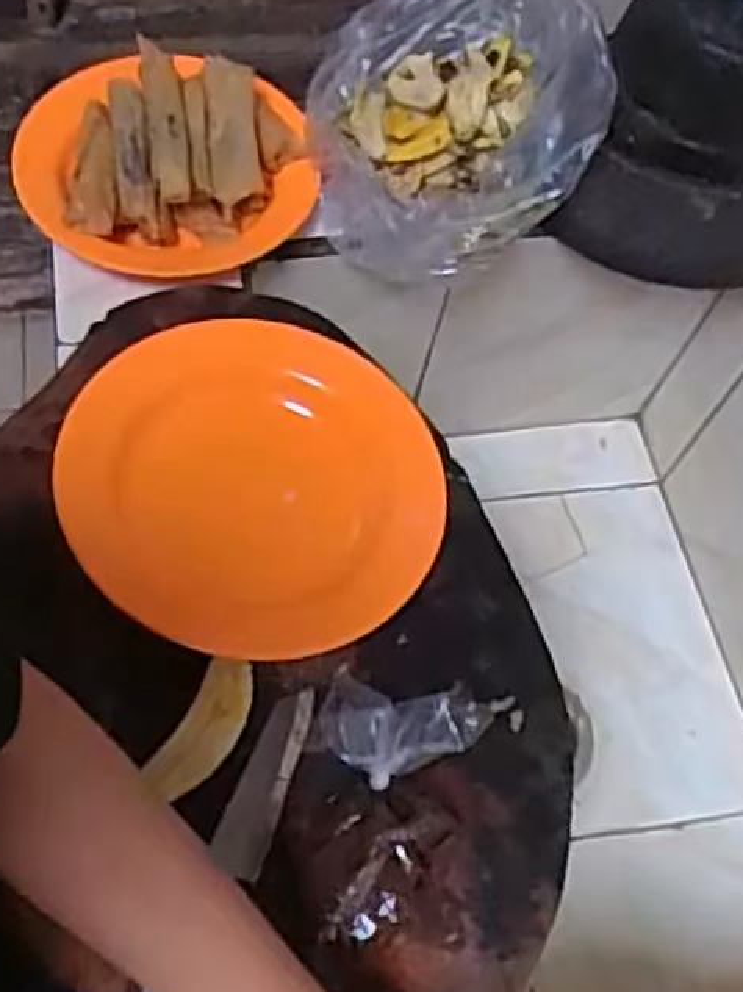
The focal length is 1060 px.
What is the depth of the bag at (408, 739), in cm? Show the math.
Opposite edges: (315, 714), (483, 734)
Real size ~ 8.1 cm
Apparent size = sqrt((483 - 315)**2 + (734 - 714)**2) = 169 px
Depth = focal length * real size / apparent size = 1060 * 8.1 / 169 = 50.8 cm
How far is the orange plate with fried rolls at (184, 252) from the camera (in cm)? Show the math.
Opposite edges: (9, 171), (319, 173)
Real size ~ 21.5 cm
Apparent size = sqrt((319 - 9)**2 + (173 - 171)**2) = 310 px
Depth = focal length * real size / apparent size = 1060 * 21.5 / 310 = 73.5 cm
